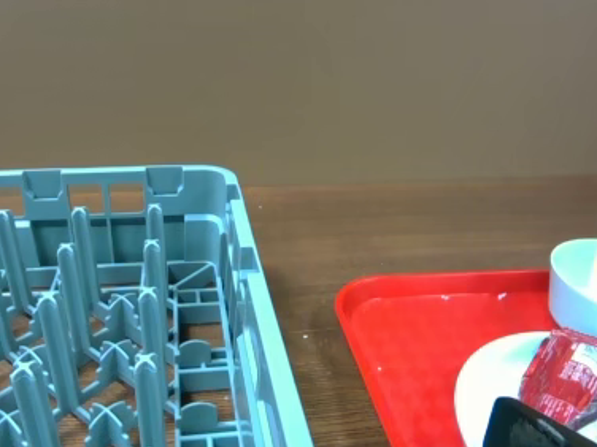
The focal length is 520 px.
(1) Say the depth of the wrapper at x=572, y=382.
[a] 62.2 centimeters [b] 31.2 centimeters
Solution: b
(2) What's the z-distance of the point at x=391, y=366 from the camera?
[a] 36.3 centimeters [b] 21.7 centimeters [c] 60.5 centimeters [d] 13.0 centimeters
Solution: a
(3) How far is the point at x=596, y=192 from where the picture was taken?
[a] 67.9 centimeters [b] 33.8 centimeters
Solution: a
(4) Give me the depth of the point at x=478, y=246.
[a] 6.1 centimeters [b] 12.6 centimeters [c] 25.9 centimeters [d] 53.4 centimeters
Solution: d
